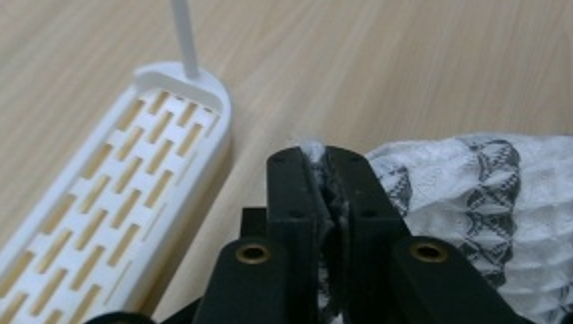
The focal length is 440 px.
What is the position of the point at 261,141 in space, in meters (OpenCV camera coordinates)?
(-0.014, -0.012, 0.248)

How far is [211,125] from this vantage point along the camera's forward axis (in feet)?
0.76

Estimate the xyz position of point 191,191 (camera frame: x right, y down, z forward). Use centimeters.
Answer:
(-4.5, 1.4, 20.4)

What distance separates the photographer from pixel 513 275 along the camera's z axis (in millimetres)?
109

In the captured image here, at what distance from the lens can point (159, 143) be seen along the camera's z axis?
8.90 inches

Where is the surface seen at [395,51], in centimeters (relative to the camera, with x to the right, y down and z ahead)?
(7.3, -7.5, 29.1)

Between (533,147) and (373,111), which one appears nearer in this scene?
(533,147)

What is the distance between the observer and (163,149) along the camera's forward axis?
0.23 m

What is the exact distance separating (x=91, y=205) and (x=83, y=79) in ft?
0.30

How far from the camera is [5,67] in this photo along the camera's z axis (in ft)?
0.84

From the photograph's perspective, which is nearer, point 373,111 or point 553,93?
point 373,111

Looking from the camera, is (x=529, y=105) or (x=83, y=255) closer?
(x=83, y=255)

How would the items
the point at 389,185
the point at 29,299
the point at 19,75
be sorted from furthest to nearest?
1. the point at 19,75
2. the point at 29,299
3. the point at 389,185

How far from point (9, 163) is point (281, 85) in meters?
0.16

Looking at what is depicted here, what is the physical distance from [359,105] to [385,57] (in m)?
0.04

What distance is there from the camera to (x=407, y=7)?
31.2 centimetres

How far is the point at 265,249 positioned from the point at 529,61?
0.30 m

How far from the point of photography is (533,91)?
285mm

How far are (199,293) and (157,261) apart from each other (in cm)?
2.7

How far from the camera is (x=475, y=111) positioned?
27.3 centimetres

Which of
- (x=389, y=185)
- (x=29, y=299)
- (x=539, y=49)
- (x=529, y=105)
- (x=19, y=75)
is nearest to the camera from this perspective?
(x=389, y=185)

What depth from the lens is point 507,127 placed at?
0.883 ft

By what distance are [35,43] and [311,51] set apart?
175mm
